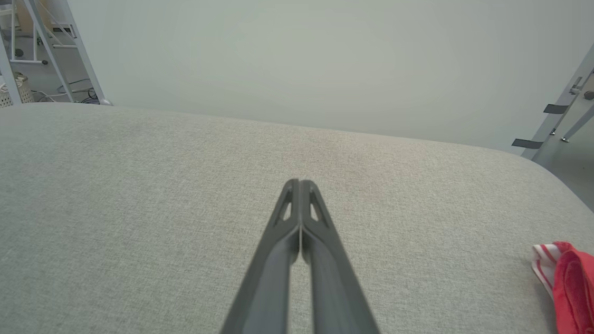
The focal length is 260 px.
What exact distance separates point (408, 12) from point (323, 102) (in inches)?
10.04

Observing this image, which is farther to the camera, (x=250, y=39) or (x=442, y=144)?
(x=250, y=39)

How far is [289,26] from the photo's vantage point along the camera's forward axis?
551 mm

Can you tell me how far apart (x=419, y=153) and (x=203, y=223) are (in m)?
0.330

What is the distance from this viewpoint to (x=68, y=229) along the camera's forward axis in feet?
0.813

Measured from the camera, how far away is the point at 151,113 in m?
0.468

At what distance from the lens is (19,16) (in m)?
1.936

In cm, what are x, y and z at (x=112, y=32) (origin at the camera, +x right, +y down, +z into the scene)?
(-47.9, -34.8, 63.6)

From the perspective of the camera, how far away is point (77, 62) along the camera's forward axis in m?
1.854

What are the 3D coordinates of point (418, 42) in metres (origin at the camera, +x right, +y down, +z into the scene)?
(0.248, -0.256, 0.525)

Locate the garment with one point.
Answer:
(584, 289)

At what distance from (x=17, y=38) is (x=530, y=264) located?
11.117 feet

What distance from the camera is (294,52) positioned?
0.584m

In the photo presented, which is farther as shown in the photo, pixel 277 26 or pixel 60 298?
pixel 277 26

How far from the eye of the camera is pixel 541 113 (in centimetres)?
56.1

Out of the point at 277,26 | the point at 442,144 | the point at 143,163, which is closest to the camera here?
the point at 143,163

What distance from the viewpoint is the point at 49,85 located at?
5.051ft

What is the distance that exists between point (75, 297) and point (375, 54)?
1.996ft
